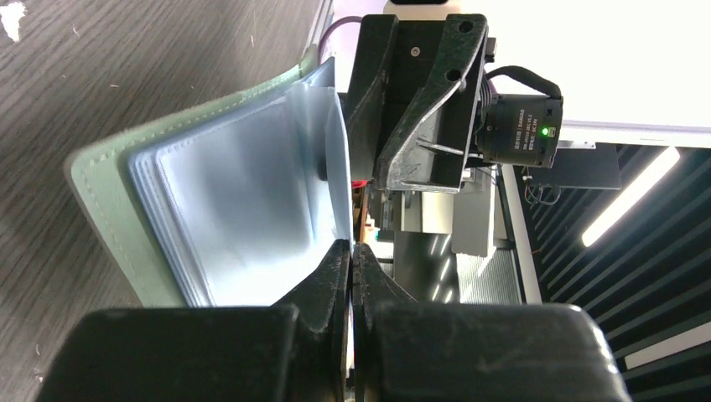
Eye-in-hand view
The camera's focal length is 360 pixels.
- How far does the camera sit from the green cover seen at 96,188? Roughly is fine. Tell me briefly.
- Depth: 9 cm.
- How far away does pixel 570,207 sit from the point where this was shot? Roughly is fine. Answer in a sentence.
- That's 370 cm.
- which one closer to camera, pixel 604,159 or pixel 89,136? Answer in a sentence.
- Pixel 89,136 is closest.
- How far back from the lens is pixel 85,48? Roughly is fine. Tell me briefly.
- 12 cm from the camera.
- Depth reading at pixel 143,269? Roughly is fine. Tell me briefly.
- Depth: 11 cm.
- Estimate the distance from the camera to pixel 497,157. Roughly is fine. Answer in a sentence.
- Pixel 497,157 sits about 29 cm away.
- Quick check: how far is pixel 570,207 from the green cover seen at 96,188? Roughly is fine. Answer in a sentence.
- It comes to 427 cm.
